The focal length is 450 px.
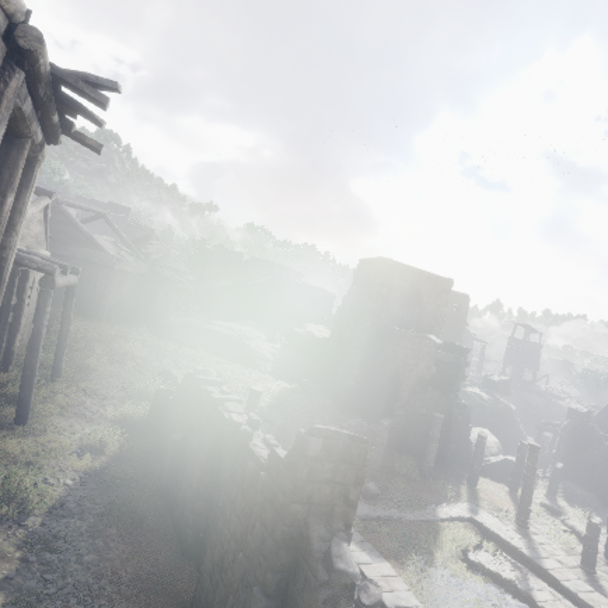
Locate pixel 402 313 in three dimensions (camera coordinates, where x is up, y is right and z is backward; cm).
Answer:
(-70, 845, -3703)

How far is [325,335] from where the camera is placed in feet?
122

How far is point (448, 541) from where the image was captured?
19.1 meters

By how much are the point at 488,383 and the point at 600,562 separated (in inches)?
909

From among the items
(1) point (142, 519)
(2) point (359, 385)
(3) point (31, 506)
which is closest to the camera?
(3) point (31, 506)

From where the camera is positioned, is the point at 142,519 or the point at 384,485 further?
the point at 384,485

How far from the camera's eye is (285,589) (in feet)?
25.2

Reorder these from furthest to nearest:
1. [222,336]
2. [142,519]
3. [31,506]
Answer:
[222,336]
[142,519]
[31,506]

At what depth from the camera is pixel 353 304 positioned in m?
33.3

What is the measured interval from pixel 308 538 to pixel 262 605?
1.25 m

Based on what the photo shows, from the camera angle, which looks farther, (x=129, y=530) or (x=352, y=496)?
(x=129, y=530)

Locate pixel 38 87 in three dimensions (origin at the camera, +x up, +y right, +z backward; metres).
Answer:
(3.28, -3.93, -6.99)

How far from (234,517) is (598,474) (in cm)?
3081

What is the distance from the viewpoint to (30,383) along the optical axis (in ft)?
58.2

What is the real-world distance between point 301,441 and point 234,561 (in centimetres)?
379

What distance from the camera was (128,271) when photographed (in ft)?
107

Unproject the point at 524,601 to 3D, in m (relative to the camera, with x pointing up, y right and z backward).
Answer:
(-10.45, 7.88, -15.98)

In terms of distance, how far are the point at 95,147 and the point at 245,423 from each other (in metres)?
7.42

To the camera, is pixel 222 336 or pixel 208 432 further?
pixel 222 336

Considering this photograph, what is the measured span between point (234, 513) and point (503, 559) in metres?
14.2

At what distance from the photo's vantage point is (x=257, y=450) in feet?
33.7

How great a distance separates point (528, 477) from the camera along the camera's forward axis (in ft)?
71.9

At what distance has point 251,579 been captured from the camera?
26.7ft
